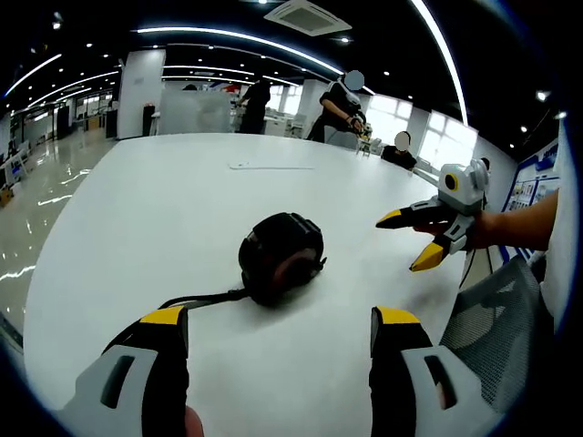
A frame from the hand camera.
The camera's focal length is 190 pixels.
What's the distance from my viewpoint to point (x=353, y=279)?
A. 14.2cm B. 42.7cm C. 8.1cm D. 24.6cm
D
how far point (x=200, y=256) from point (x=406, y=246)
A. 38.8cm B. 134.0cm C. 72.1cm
A
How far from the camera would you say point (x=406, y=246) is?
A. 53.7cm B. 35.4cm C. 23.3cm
B
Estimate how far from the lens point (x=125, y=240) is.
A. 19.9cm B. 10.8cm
A
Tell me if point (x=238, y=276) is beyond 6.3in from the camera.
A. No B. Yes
B
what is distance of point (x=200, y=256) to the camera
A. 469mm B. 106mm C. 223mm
C
